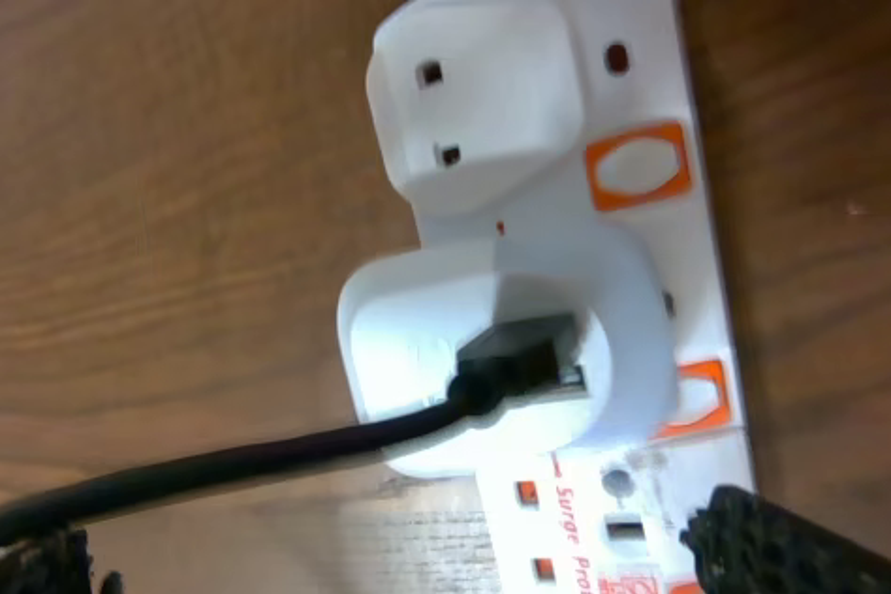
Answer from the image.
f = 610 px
camera to the plug at <474, 85> distance pls
Use cm.
Answer: 13.6 centimeters or so.
how much to nudge the hand left or right for the plug at <474, 85>
Use cm.
Answer: Something like 2.3 centimeters right.
Vertical misalignment, gripper frame, to the plug at <474, 85>: how much and which way? Use cm.
Answer: Looks like 6.5 centimeters up.
